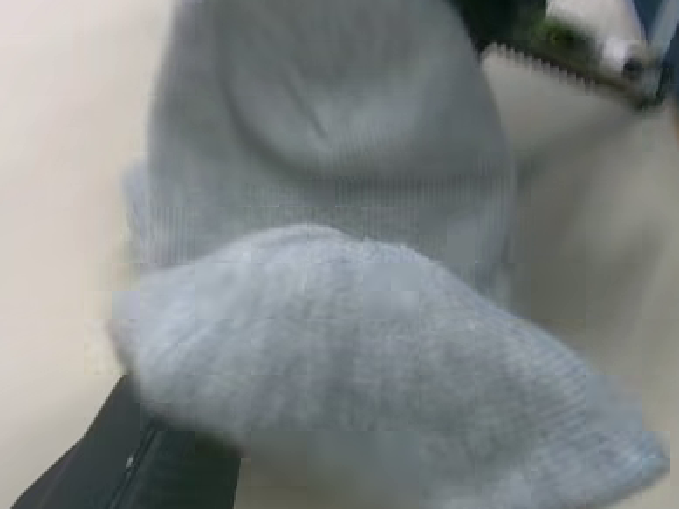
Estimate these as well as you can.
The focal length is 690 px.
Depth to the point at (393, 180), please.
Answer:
5.2 inches
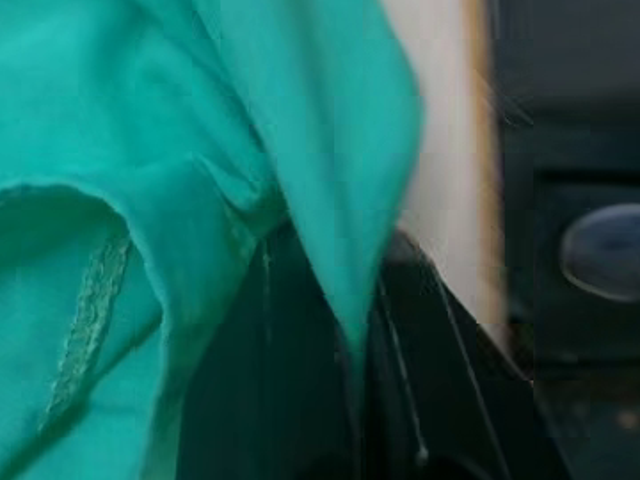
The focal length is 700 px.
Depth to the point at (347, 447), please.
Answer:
2.5 inches
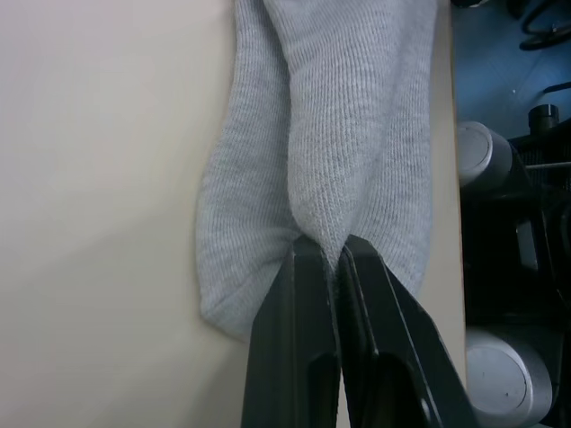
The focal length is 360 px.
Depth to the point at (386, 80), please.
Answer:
4.1 inches
